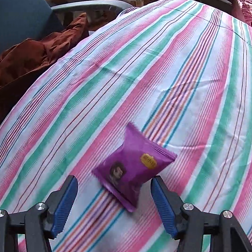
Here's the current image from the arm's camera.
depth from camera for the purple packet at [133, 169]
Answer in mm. Its depth is about 115 millimeters.
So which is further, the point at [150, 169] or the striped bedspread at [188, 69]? The striped bedspread at [188, 69] is the more distant one.
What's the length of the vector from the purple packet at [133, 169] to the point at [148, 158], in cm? ~1.5 centimeters
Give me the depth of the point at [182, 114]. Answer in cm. Roughly 16.4 centimeters from the viewpoint.
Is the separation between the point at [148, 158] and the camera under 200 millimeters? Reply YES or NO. YES
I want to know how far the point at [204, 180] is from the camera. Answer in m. The depth is 0.129 meters.
